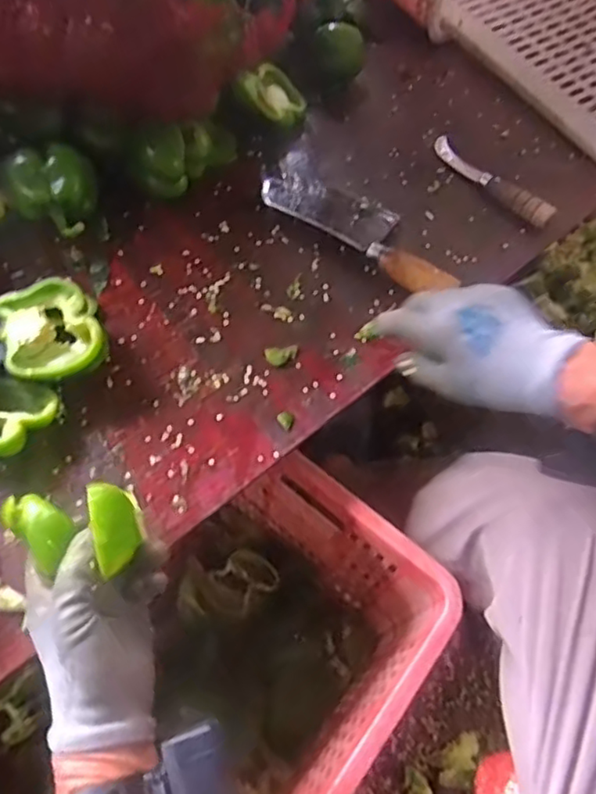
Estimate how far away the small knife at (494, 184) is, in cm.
70.8
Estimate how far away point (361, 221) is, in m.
0.650
